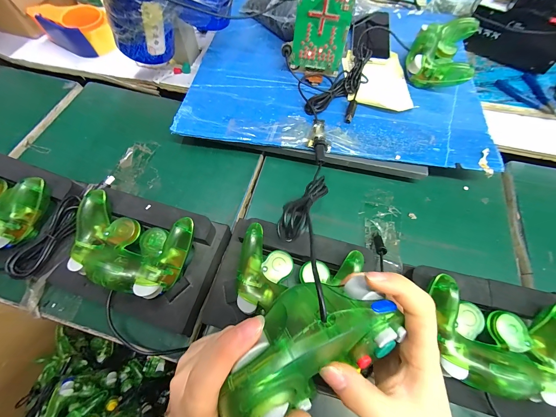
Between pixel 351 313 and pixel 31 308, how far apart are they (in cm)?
39.1

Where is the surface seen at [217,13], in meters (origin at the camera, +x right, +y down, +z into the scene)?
(-0.100, -0.319, 0.388)

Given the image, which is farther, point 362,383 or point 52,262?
point 52,262

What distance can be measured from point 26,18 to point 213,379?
0.78 m

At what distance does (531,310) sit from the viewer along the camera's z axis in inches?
10.35

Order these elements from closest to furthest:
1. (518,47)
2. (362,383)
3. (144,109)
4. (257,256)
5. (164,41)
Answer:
1. (362,383)
2. (257,256)
3. (164,41)
4. (144,109)
5. (518,47)

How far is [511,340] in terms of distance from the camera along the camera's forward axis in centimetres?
25.2

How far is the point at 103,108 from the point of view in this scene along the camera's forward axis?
44.1 cm

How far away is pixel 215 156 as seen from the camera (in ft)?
1.37

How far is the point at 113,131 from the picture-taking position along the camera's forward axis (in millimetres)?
425

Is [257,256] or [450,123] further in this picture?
[450,123]

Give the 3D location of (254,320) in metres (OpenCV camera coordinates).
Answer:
(-0.013, 0.062, 0.131)

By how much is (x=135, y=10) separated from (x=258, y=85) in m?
0.20

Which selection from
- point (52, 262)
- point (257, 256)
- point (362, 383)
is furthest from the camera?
point (52, 262)

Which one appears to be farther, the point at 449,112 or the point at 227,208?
the point at 449,112

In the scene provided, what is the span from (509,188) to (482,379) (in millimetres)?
325

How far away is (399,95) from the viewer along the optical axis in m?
0.42

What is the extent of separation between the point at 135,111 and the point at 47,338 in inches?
37.93

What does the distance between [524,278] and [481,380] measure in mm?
201

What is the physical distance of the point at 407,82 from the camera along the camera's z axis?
0.45 m

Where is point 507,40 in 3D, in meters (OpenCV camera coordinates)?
(0.480, -0.352, 0.495)

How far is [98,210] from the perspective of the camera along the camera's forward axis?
0.966 ft

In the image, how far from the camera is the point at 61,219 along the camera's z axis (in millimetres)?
314
